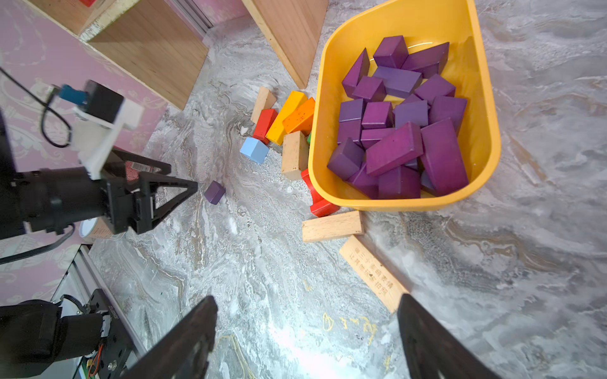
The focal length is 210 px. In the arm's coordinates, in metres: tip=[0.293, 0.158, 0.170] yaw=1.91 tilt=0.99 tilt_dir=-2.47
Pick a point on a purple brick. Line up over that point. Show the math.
Purple brick: at (441, 158)
Spot straight below the gripper: (371, 301)
Error right in the image ≈ 0.087 m
Error up in the image ≈ 0.114 m
Image right, in the arm's axes = (cos(yaw), sin(yaw)) = (cos(1.91), sin(1.91)) = (-0.333, 0.943)
Image up, in the arm's axes = (-sin(yaw), cos(yaw)) = (-0.943, -0.333)
Move = error right · image right + error up · image up = 0.087 · (-0.333, 0.943) + 0.114 · (-0.943, -0.333) = (-0.136, 0.044) m
Target = tip + move = (0.293, 0.158) + (-0.136, 0.044) = (0.157, 0.202) m
Distance to move = √((-0.136)² + 0.044²) = 0.143 m
Lined up already (within 0.02 m)? 0.143 ≥ 0.02, so no
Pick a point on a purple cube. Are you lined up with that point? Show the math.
Purple cube: at (390, 54)
Spot straight below the gripper: (371, 301)
Error right in the image ≈ 0.066 m
Error up in the image ≈ 0.263 m
Image right, in the arm's axes = (cos(yaw), sin(yaw)) = (cos(1.91), sin(1.91)) = (-0.333, 0.943)
Image up, in the arm's axes = (-sin(yaw), cos(yaw)) = (-0.943, -0.333)
Move = error right · image right + error up · image up = 0.066 · (-0.333, 0.943) + 0.263 · (-0.943, -0.333) = (-0.270, -0.025) m
Target = tip + move = (0.293, 0.158) + (-0.270, -0.025) = (0.023, 0.133) m
Distance to move = √((-0.270)² + (-0.025)²) = 0.271 m
Lined up (within 0.02 m)? 0.271 ≥ 0.02, so no
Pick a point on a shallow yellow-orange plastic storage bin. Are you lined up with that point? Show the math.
Shallow yellow-orange plastic storage bin: at (433, 22)
Spot straight below the gripper: (371, 301)
Error right in the image ≈ 0.120 m
Error up in the image ≈ 0.288 m
Image right, in the arm's axes = (cos(yaw), sin(yaw)) = (cos(1.91), sin(1.91)) = (-0.333, 0.943)
Image up, in the arm's axes = (-sin(yaw), cos(yaw)) = (-0.943, -0.333)
Move = error right · image right + error up · image up = 0.120 · (-0.333, 0.943) + 0.288 · (-0.943, -0.333) = (-0.312, 0.017) m
Target = tip + move = (0.293, 0.158) + (-0.312, 0.017) = (-0.019, 0.175) m
Distance to move = √((-0.312)² + 0.017²) = 0.312 m
Lined up (within 0.02 m)? 0.312 ≥ 0.02, so no
